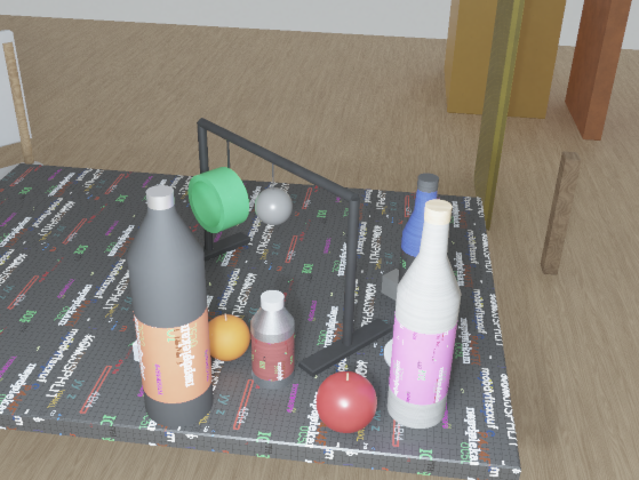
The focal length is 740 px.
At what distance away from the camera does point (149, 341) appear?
88.0 cm

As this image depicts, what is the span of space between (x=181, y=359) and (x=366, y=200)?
2.285 ft

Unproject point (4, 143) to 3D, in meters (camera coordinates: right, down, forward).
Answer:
(-0.907, -0.278, 2.133)

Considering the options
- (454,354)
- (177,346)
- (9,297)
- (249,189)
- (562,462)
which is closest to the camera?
(177,346)

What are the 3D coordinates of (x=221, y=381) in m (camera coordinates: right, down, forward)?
(-0.135, 0.193, 1.019)

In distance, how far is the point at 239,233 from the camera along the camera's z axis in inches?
53.01

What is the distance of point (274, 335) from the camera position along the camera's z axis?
37.85 inches

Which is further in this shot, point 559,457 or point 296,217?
point 559,457

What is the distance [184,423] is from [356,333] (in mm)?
289

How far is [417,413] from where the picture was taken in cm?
93.6

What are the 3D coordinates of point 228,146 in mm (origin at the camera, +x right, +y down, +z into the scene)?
(-141, -144, 1143)

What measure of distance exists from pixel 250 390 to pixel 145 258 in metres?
0.273

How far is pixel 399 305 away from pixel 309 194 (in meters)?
0.664

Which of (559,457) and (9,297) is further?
(559,457)

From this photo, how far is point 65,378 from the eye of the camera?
1017 mm

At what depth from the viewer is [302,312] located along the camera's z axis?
1161 mm

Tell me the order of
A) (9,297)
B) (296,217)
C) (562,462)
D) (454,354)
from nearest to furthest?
(454,354) → (9,297) → (296,217) → (562,462)

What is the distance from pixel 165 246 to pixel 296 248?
0.520 metres

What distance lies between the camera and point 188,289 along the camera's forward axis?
2.791ft

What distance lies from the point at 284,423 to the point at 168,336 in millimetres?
197

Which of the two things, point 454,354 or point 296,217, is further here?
point 296,217

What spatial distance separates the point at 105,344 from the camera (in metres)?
1.083

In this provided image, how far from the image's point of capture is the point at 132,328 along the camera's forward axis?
1.117m
